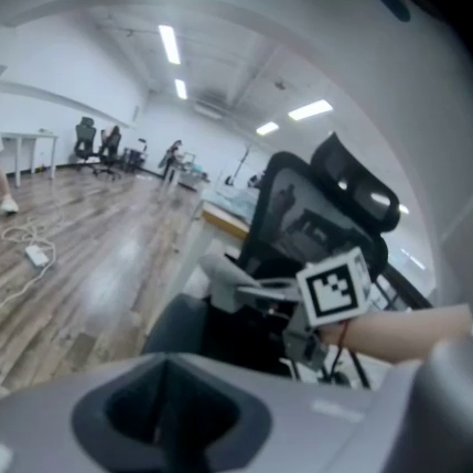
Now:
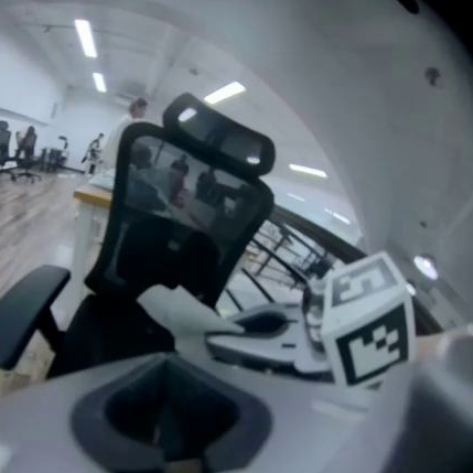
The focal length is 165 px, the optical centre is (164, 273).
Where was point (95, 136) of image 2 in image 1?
[173, 142]
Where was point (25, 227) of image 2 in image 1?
[107, 223]
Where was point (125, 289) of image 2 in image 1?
[231, 321]
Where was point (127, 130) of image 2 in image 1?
[272, 162]
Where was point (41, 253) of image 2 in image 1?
[121, 250]
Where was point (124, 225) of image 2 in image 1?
[254, 259]
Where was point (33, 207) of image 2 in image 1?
[114, 204]
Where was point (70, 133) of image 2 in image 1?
[149, 137]
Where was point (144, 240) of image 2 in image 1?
hidden
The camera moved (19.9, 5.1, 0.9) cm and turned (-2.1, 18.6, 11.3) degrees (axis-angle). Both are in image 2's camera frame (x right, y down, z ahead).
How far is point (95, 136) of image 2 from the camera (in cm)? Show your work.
Same point in image 1: (173, 142)
Lens distortion: too large to triangulate
Depth: about 401.4 cm
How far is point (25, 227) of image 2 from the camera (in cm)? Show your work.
Same point in image 1: (107, 223)
Lens distortion: too large to triangulate
Depth: about 141.4 cm
